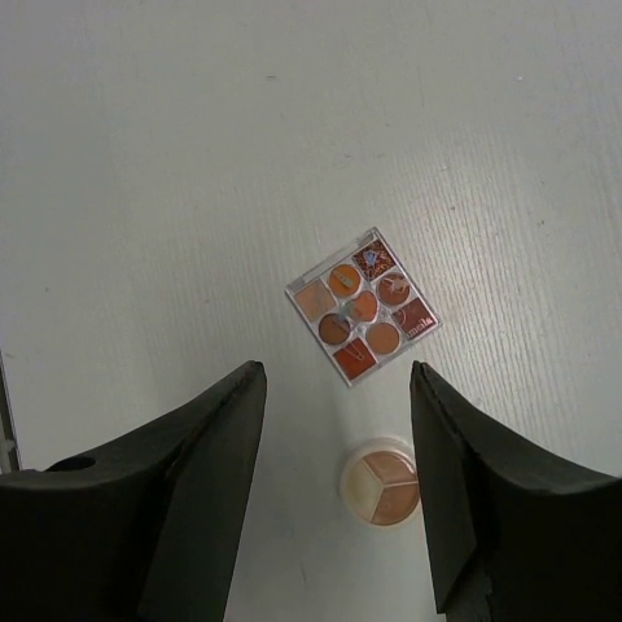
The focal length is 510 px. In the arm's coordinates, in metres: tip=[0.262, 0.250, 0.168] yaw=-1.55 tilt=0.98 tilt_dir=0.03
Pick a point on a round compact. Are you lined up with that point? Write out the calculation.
Round compact: at (379, 480)
Where the gripper would land if lowered vertically: (353, 370)
Offset right in the picture ≈ 0.015 m
Offset up in the picture ≈ -0.060 m
Picture right, in the arm's axes = (cos(yaw), sin(yaw)) = (cos(-1.55), sin(-1.55)) = (0.021, -1.000)
Picture up, in the arm's axes = (-sin(yaw), cos(yaw)) = (1.000, 0.021)
Move = offset right · picture right + offset up · picture up = 0.015 · (0.021, -1.000) + (-0.060) · (1.000, 0.021) = (-0.060, -0.016) m
Goal = tip + move = (0.262, 0.250) + (-0.060, -0.016) = (0.202, 0.234) m
Length of the move = √((-0.060)² + (-0.016)²) = 0.062 m
Lined up (within 0.02 m)? 0.062 ≥ 0.02, so no
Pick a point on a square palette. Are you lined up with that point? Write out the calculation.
Square palette: at (359, 301)
Where the gripper would land if lowered vertically: (353, 370)
Offset right in the picture ≈ 0.003 m
Offset up in the picture ≈ 0.041 m
Picture right, in the arm's axes = (cos(yaw), sin(yaw)) = (cos(-1.55), sin(-1.55)) = (0.021, -1.000)
Picture up, in the arm's axes = (-sin(yaw), cos(yaw)) = (1.000, 0.021)
Move = offset right · picture right + offset up · picture up = 0.003 · (0.021, -1.000) + 0.041 · (1.000, 0.021) = (0.041, -0.002) m
Goal = tip + move = (0.262, 0.250) + (0.041, -0.002) = (0.303, 0.248) m
Length of the move = √(0.041² + (-0.002)²) = 0.041 m
Lined up (within 0.02 m)? 0.041 ≥ 0.02, so no
